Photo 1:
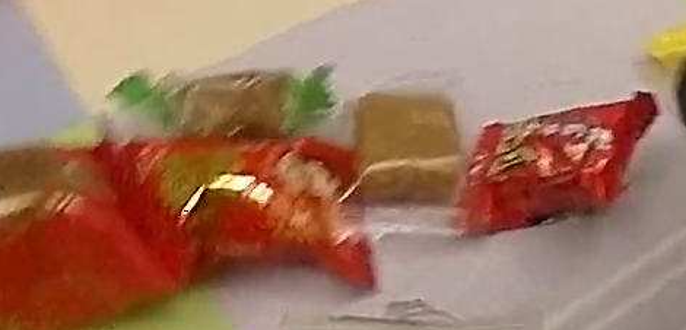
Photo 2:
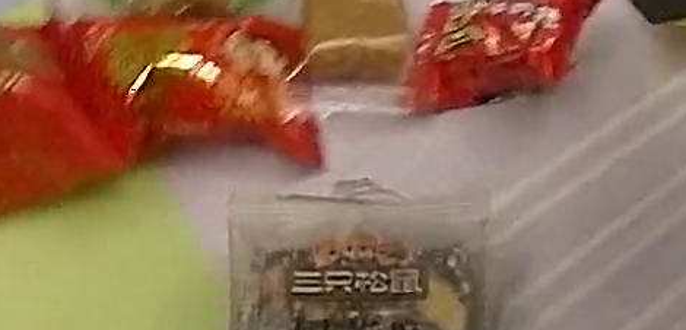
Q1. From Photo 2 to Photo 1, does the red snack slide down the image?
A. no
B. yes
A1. B

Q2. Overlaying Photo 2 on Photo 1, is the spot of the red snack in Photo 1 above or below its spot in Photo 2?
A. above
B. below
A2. B

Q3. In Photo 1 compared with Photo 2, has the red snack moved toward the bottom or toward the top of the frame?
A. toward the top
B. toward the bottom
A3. B

